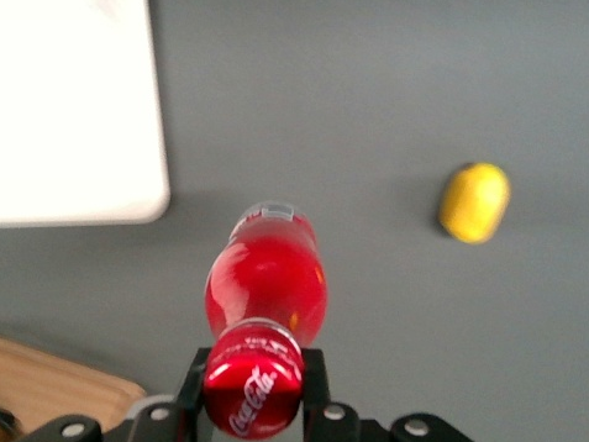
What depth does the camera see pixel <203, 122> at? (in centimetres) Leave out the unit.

46

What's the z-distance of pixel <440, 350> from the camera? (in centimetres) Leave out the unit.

59

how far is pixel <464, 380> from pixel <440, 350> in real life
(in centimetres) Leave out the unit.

6

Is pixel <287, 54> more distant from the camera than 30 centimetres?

Yes

